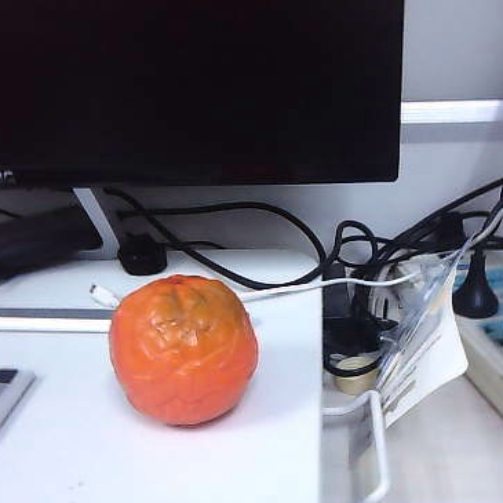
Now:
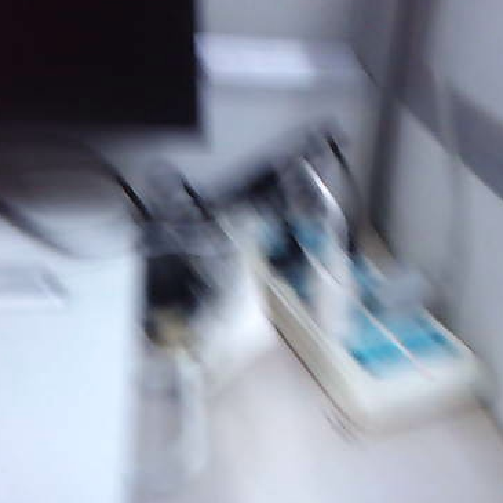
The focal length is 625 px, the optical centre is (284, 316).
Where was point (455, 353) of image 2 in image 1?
out of view
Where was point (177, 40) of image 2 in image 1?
[374, 84]
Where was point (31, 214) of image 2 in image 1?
[229, 259]
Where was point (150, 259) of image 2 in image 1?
[337, 300]
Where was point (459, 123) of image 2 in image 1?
out of view
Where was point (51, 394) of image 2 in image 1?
[247, 415]
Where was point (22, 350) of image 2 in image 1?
hidden
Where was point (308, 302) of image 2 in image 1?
[501, 345]
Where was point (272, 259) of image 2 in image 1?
[460, 302]
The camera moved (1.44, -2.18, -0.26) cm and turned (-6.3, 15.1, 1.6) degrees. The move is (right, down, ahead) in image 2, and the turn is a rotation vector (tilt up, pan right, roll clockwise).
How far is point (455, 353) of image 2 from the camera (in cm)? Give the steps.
Same point in image 1: out of view, so can't triangulate
Estimated depth ≈ 42.5 cm
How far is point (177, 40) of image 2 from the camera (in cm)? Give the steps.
Same point in image 1: (374, 84)
Lens distortion: small
With the camera's turn undone = (374, 84) rotated by (6.3, -15.1, -1.6) degrees = (201, 2)
Shift in y = 2 - 40 = -38 px
Pixels from centre = 2 - 316 = -314 px
Depth = (focal length * move down - pixels from centre * move ahead) / shift = (625 * (-2.18) - (-314) * (-0.26)) / (-38) = (-1362.5 - 81.64) / (-38) = -1444.14 / (-38) = 38.0 cm
